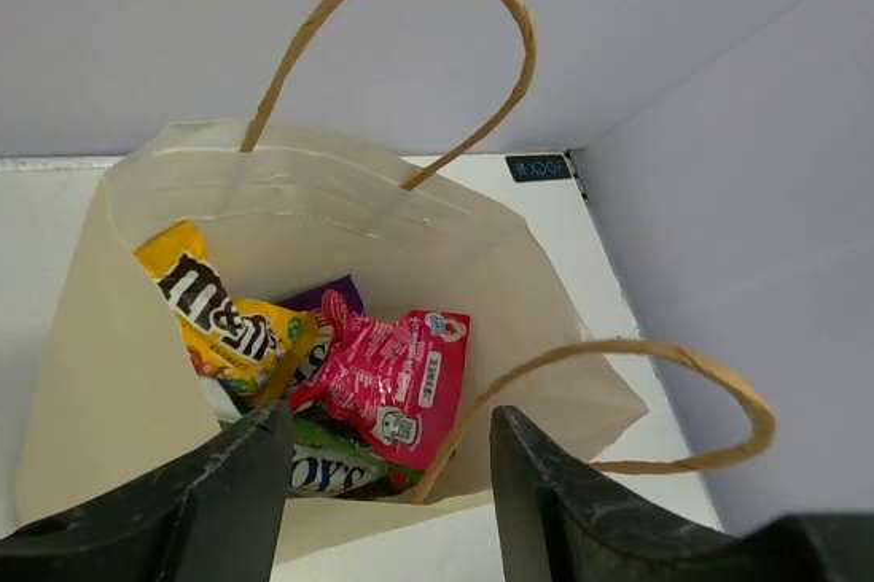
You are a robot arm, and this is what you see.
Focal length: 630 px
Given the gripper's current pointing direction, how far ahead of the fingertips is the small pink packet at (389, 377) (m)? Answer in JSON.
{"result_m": 0.106}
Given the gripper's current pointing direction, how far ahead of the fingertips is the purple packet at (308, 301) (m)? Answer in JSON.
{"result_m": 0.153}
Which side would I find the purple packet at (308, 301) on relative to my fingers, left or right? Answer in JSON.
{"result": "left"}
